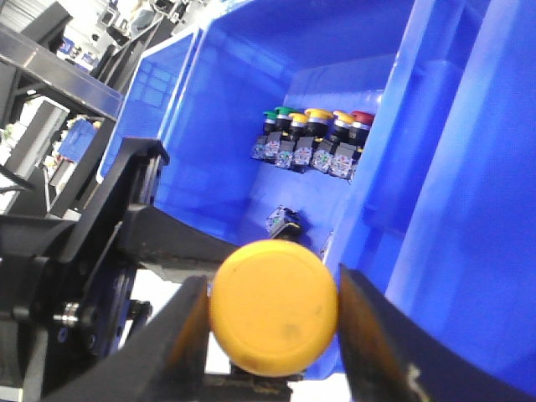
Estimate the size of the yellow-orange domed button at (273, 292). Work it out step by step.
True size ≈ 3.4 cm
Opposite edges: (273, 240), (273, 376)
Apparent size = 376 - 240 = 136 px
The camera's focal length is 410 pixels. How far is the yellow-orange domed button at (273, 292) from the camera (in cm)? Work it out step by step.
Depth = focal length * true size / apparent size = 410 * 3.4 / 136 = 10.2 cm
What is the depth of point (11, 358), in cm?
12.9
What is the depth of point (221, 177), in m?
0.634
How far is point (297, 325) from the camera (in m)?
0.104
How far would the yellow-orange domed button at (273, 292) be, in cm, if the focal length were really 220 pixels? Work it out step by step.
Depth = focal length * true size / apparent size = 220 * 3.4 / 136 = 5.5 cm
